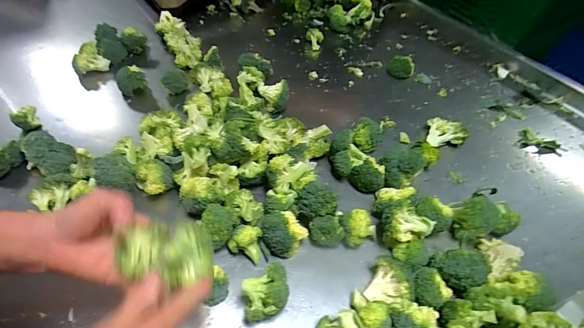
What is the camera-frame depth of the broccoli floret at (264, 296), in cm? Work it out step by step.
Edge pixels: (269, 263), (269, 319)
Real size parallel to the image plane ≈ 6.8 cm
Size in pixels = 319 − 263 = 56 px
Focal length ≈ 330 px
Depth = focal length × real size / size in pixels = 330 × 6.8 / 56 = 40.1 cm
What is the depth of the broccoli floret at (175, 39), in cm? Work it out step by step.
Edge pixels: (158, 18), (199, 62)
Real size parallel to the image plane ≈ 13.0 cm
Size in pixels = √((199 − 158)² + (62 − 18)²) = 60 px
Depth = focal length × real size / size in pixels = 330 × 13.0 / 60 = 71.5 cm
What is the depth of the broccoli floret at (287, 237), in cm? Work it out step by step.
Edge pixels: (261, 235), (308, 235)
Real size parallel to the image plane ≈ 6.4 cm
Size in pixels = 308 − 261 = 47 px
Depth = focal length × real size / size in pixels = 330 × 6.4 / 47 = 44.9 cm
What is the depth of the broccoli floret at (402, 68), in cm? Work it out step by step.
Edge pixels: (386, 67), (414, 67)
Real size parallel to the image plane ≈ 5.9 cm
Size in pixels = 414 − 386 = 28 px
Depth = focal length × real size / size in pixels = 330 × 5.9 / 28 = 69.5 cm
